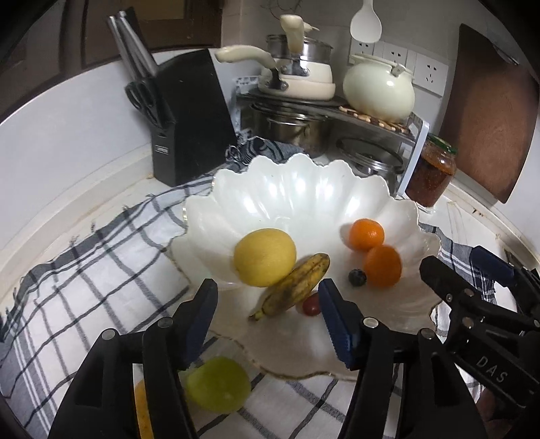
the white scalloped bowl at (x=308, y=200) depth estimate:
29.3cm
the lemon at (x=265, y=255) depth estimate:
17.8cm
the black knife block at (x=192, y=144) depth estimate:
30.5cm
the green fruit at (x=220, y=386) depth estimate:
10.8cm
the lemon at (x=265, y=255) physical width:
5.8cm
